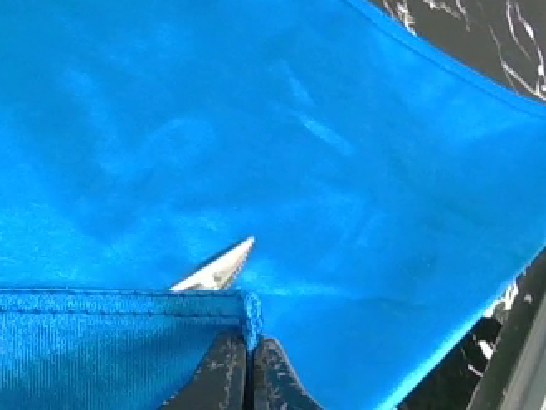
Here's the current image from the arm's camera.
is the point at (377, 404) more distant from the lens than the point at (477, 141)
no
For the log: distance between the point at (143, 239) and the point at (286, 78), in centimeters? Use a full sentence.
The point at (286, 78) lies at a distance from the point at (143, 239) of about 7.4cm.
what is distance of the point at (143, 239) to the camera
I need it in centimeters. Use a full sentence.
The distance between the lens and the point at (143, 239) is 17.1cm.
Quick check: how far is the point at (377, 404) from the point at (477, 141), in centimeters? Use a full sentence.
The point at (377, 404) and the point at (477, 141) are 12.1cm apart.
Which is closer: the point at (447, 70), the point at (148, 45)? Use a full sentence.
Looking at the point at (447, 70) and the point at (148, 45), what sits nearer the lens is the point at (148, 45).
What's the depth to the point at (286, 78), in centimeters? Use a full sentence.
The depth of the point at (286, 78) is 21.0cm.
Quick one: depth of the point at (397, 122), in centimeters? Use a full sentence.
The z-distance from the camera to the point at (397, 122) is 24.0cm.
